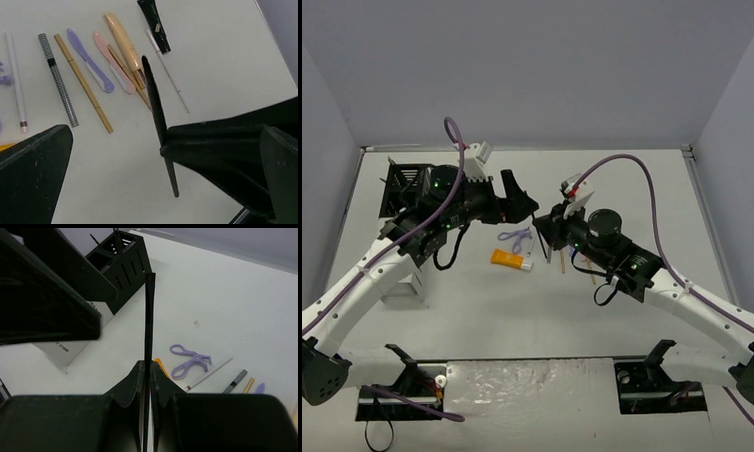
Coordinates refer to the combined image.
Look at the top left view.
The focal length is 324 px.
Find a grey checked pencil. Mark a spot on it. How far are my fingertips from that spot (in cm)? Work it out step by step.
Where the fingertips would meet: pixel (165, 131), depth ≈ 14.9 cm
Grey checked pencil: pixel (59, 80), depth ≈ 41.9 cm
Forward = object depth − fingertip depth = 41.9 − 14.9 = 27.0 cm
Right of the fingertips ≈ -14.9 cm
Down from the fingertips ≈ -3.6 cm
Straight-line distance = √(forward² + right² + down²) = √(27.0² + (-14.9)² + (-3.6)²) = 31.0 cm
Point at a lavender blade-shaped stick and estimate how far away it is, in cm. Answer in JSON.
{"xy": [90, 60], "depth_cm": 45.1}
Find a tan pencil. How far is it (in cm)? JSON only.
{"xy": [83, 83], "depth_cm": 43.8}
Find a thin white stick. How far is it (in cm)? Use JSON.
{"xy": [167, 71], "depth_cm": 52.7}
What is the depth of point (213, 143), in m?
0.182
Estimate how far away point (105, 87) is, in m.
0.456
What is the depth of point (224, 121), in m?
0.190
